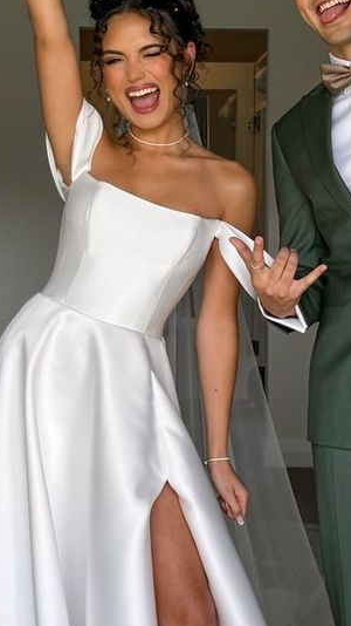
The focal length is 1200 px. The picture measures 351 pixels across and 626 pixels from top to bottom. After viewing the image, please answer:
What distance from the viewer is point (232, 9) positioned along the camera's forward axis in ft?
22.3

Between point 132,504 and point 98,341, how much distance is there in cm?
34

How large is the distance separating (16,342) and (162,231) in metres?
0.38

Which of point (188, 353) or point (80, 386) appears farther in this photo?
point (188, 353)

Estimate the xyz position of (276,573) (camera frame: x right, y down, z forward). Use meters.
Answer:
(0.29, 0.75, 3.52)

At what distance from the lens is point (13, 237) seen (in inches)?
271

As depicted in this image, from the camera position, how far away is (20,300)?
700 centimetres

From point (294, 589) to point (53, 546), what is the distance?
1335mm

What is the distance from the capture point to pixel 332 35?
2.49m

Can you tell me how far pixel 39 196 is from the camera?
271 inches

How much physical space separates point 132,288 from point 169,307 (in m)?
0.11

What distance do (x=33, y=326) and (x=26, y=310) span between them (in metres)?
0.09

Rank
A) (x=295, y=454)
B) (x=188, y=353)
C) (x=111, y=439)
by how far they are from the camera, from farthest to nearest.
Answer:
(x=295, y=454) > (x=188, y=353) > (x=111, y=439)

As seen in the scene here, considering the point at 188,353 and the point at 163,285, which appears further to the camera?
the point at 188,353

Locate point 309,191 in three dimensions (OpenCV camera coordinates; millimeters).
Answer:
(283, -257, 2556)

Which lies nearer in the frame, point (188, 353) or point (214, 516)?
point (214, 516)

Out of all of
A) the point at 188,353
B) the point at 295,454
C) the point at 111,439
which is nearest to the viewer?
the point at 111,439

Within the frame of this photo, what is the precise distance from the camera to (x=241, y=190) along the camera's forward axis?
104 inches

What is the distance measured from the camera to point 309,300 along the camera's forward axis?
2.61 metres

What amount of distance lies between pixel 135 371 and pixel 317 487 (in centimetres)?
46

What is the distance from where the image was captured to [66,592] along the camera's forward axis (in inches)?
97.4

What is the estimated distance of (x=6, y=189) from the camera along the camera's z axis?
6841 mm

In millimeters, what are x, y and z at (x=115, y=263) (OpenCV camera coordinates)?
(-126, -104, 2497)
